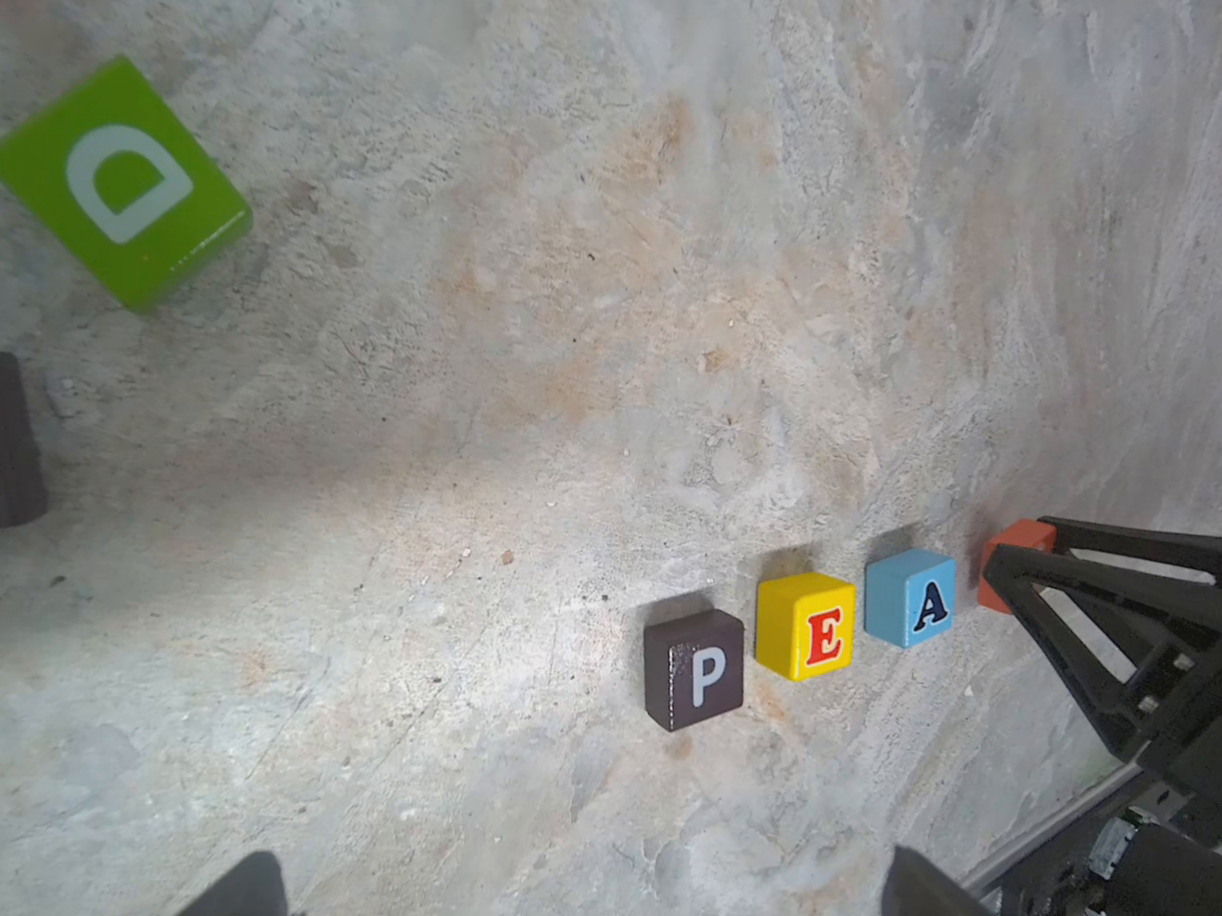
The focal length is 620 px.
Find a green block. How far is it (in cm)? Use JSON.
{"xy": [104, 162], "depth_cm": 10.9}
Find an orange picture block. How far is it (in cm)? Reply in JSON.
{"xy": [1024, 533], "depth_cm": 27.4}
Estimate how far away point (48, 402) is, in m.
0.122
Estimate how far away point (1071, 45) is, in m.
0.246
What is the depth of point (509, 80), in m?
0.151
